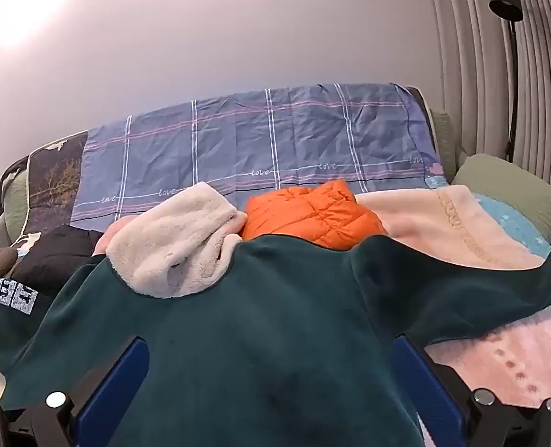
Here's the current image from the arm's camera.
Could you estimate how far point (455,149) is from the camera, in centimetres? In this image, the depth of point (455,149) is roughly 127.5 cm.
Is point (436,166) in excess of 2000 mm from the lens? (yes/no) no
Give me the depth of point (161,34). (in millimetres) Point (161,34) is at a depth of 1144 mm.
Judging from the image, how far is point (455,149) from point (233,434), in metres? The distance separating point (455,149) and point (233,434) is roughly 1.551 m.
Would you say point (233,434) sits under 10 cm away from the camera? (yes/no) no
